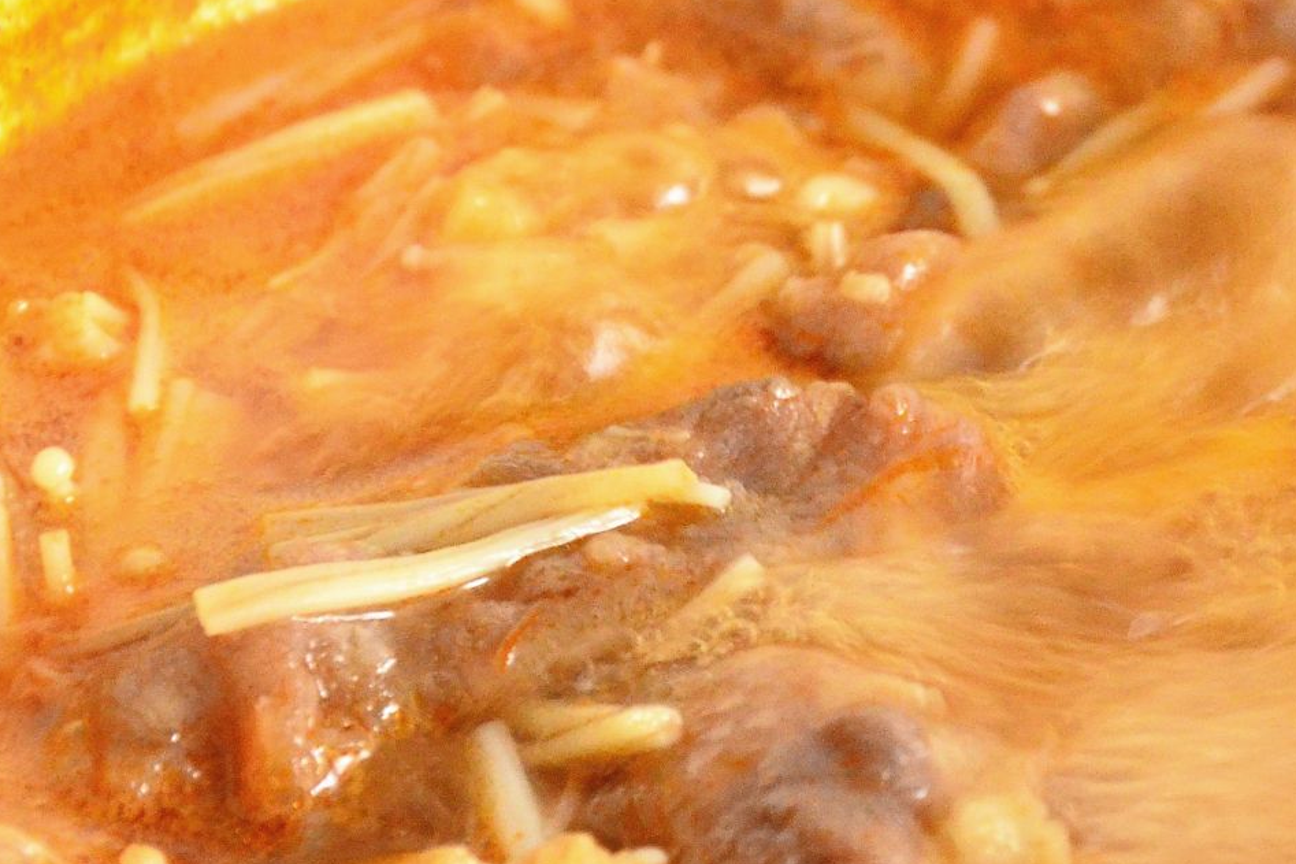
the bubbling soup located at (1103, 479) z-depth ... 33.2 centimetres
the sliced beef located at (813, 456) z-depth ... 32.9 centimetres
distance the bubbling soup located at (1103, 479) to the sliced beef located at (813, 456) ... 1.9 centimetres
